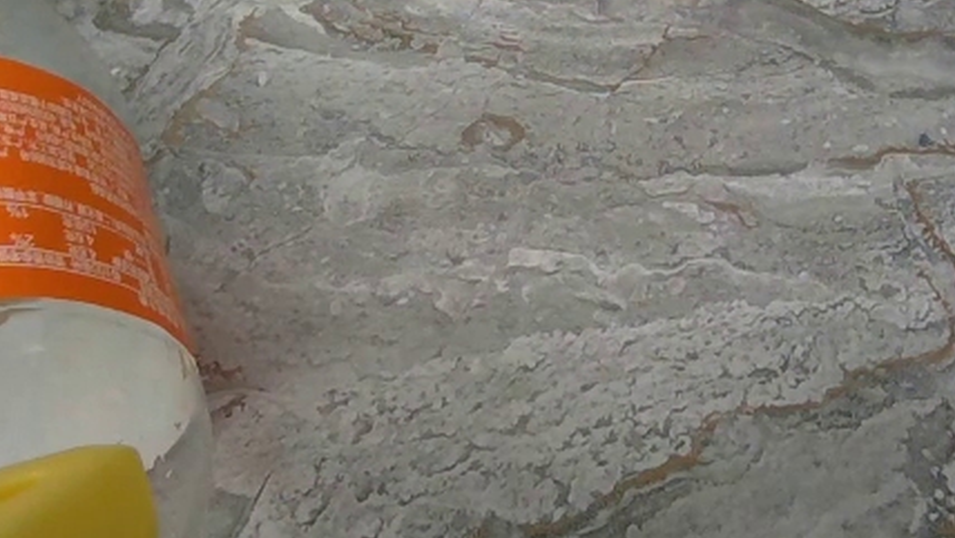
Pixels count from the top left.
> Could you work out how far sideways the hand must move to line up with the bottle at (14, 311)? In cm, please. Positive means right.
-7.0
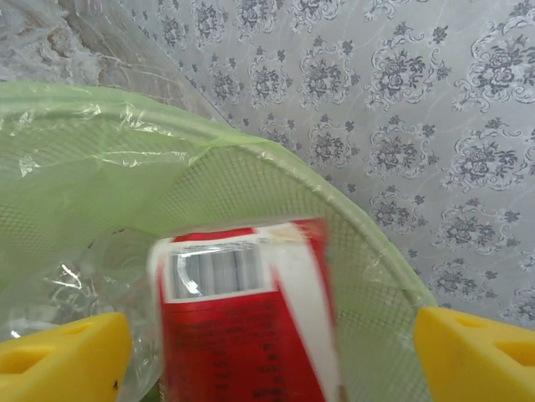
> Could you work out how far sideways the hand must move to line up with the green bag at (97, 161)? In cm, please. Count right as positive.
-6.7
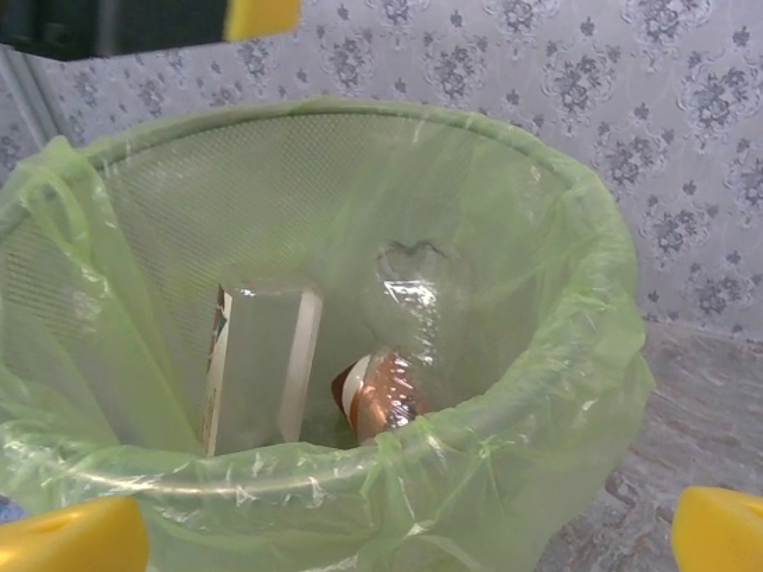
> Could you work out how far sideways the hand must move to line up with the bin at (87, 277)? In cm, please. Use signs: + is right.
-14.9
